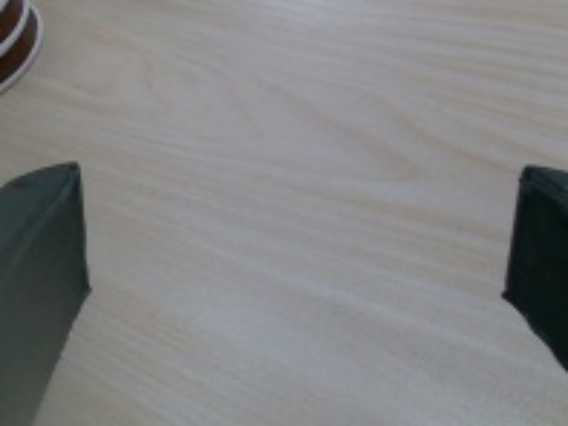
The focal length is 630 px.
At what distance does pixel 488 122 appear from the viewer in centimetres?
20.7

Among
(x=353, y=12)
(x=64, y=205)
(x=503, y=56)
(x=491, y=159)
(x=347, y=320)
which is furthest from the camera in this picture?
(x=353, y=12)

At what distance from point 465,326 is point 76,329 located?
110 millimetres

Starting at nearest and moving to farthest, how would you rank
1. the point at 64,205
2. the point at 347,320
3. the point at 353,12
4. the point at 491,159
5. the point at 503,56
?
the point at 64,205 < the point at 347,320 < the point at 491,159 < the point at 503,56 < the point at 353,12

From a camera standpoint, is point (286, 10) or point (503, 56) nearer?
point (503, 56)

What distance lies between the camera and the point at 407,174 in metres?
0.201

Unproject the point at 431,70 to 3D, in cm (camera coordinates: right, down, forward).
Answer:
(5.2, -5.1, 22.5)

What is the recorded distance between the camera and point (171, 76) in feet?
0.802

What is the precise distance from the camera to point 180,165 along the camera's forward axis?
0.713 feet

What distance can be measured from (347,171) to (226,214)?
0.042 m

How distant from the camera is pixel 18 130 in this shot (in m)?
0.240

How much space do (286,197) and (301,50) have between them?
0.070m

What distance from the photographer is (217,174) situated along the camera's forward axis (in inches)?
8.37

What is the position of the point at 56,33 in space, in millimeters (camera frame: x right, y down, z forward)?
(-104, -82, 274)

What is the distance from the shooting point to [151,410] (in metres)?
0.169

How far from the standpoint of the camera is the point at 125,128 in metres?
0.232

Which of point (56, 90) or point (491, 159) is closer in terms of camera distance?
point (491, 159)

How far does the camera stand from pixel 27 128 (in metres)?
0.241

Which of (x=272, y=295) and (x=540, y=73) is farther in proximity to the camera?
(x=540, y=73)

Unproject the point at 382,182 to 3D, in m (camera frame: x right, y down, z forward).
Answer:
(0.031, -0.010, 0.200)

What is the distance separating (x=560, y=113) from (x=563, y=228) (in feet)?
0.429

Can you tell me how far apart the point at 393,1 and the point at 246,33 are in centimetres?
6.1

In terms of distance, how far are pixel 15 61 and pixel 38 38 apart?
1.9 centimetres
